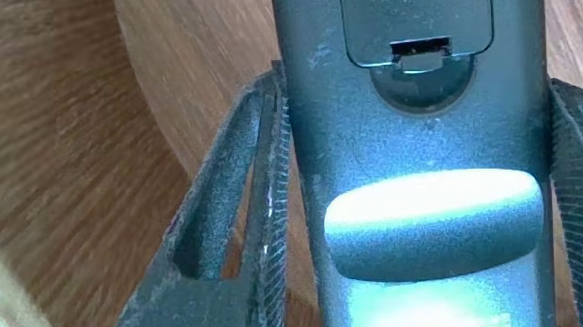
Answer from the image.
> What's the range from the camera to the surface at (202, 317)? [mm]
The surface at (202, 317) sits about 75 millimetres away.
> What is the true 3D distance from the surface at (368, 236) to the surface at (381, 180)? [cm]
About 1.0 centimetres apart.
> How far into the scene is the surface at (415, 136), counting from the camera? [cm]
Around 10.1 centimetres.
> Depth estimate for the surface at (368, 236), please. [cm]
10.6 centimetres, roughly.
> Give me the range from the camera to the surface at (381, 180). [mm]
It's roughly 104 millimetres from the lens.
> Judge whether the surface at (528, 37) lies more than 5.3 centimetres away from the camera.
yes
